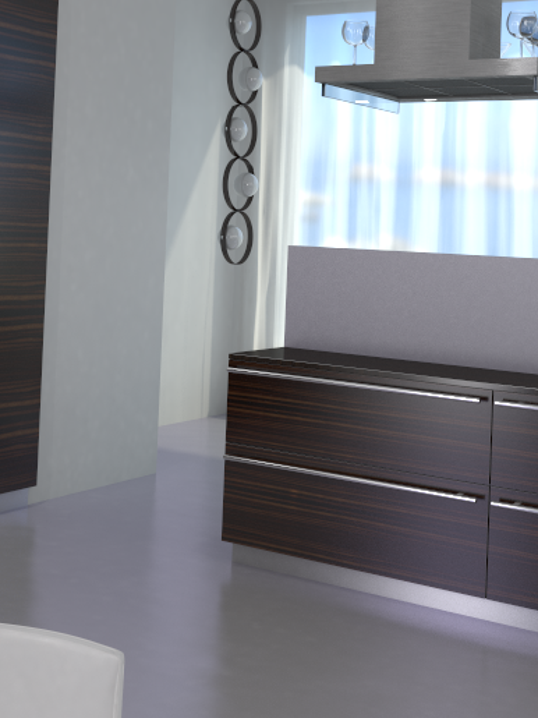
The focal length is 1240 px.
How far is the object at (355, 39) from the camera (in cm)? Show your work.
Edge pixels: (356, 20), (356, 64)
True size ≈ 19.7 cm
Size in pixels = 64 - 20 = 44 px
Depth = focal length · true size / size in pixels = 1240 · 19.7 / 44 = 555.2 cm
